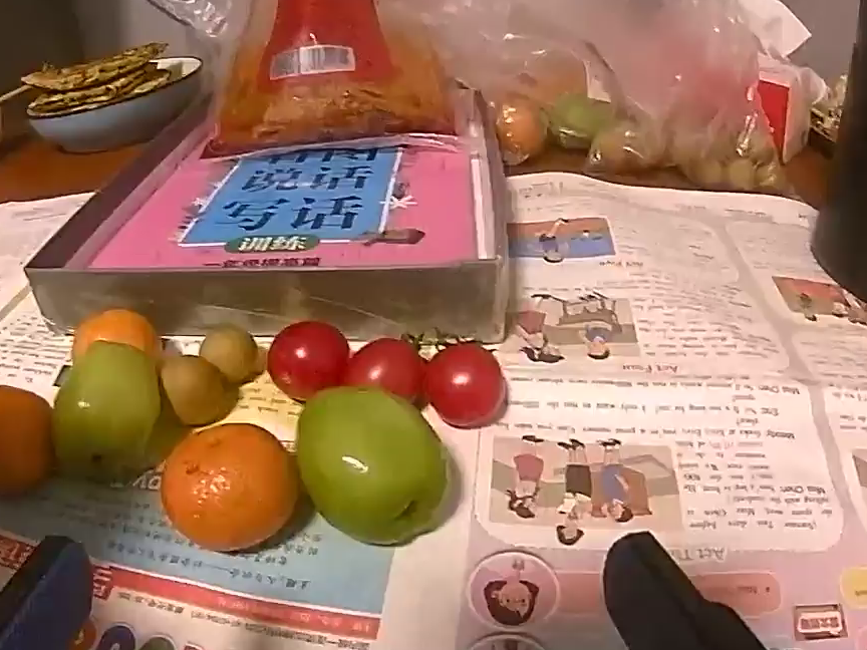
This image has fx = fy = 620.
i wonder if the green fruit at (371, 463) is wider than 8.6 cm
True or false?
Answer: false
